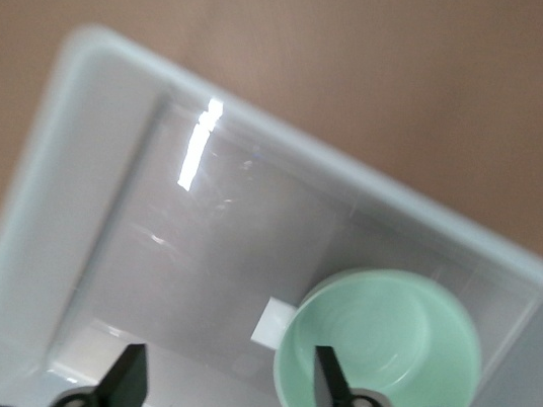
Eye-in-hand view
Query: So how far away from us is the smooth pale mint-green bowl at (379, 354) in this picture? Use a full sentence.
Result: The smooth pale mint-green bowl at (379, 354) appears at a camera distance of 272 mm.
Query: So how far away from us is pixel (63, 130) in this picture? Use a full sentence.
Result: Pixel (63, 130) appears at a camera distance of 230 mm.
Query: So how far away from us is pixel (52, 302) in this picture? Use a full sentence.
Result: Pixel (52, 302) appears at a camera distance of 264 mm.
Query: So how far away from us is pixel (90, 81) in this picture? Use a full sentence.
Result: Pixel (90, 81) appears at a camera distance of 232 mm.
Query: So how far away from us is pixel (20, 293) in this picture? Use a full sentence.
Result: Pixel (20, 293) appears at a camera distance of 252 mm.
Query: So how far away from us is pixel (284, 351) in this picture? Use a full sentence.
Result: Pixel (284, 351) appears at a camera distance of 253 mm.
